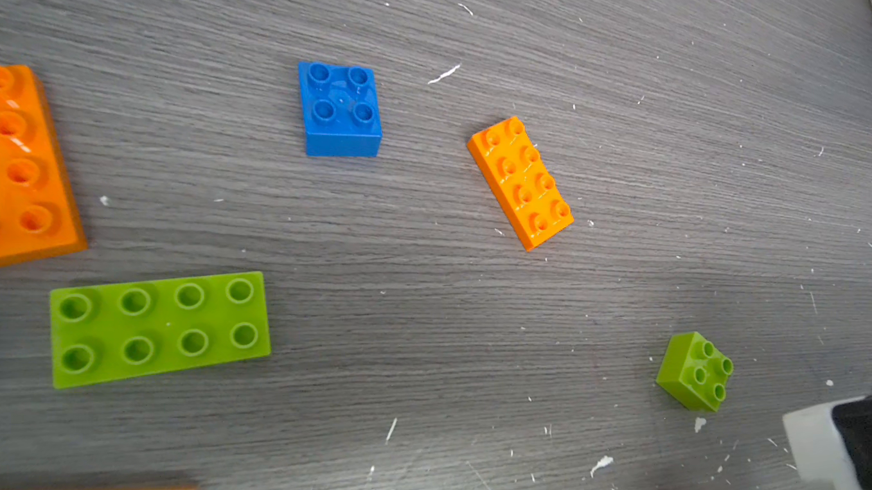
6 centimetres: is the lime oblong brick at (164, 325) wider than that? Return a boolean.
False
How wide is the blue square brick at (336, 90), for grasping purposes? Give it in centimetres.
3 centimetres
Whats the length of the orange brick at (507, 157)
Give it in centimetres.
6 centimetres
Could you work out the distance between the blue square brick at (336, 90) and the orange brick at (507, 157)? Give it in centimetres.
9 centimetres
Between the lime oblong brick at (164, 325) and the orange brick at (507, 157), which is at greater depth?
The orange brick
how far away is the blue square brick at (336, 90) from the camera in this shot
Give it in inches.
7 inches
